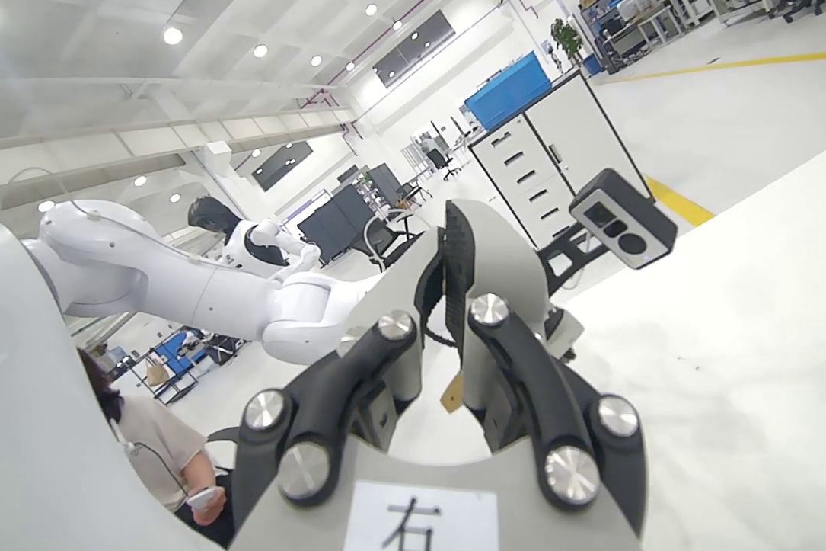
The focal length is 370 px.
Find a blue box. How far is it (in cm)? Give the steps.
Pixel: (507, 94)
Endpoints: (474, 116), (542, 69)
Apparent span = sqrt((542 - 474)^2 + (116 - 69)^2) = 83 px
True span ≈ 41.0 cm
Distance from the camera = focal length * true span / apparent span = 370 * 41.0 / 83 = 182.8 cm
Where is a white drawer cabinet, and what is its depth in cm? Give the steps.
Pixel: (535, 168)
Endpoints: (504, 200), (614, 131)
Apparent span = sqrt((614 - 504)^2 + (200 - 131)^2) = 130 px
True span ≈ 71.4 cm
Distance from the camera = focal length * true span / apparent span = 370 * 71.4 / 130 = 203.2 cm
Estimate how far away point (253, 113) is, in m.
6.403
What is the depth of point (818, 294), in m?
0.326
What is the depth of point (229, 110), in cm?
601.0
